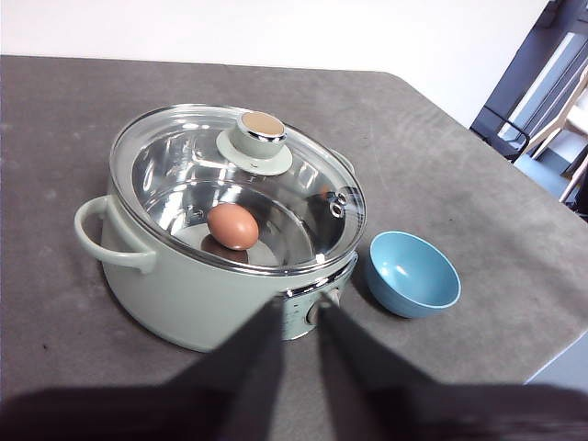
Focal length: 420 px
what is distance of point (38, 264) to the camera
In cm, please. Reply in plain English. -> The depth is 40.9 cm.
Give me the depth of the brown egg at pixel (232, 227). In cm, please. Reply in plain English. -> I'd say 41.2 cm.
does the blue bowl-shaped plate at pixel (414, 275) sit further than 40 cm away from the lens
Answer yes or no. -> Yes.
What distance is the lid at pixel (303, 184) from the camera at? In cm, please. Reply in plain English. -> Its depth is about 47.5 cm.
How far from the camera would you say point (212, 394) is? In cm, please. Reply in plain English. -> It's about 6.2 cm away.
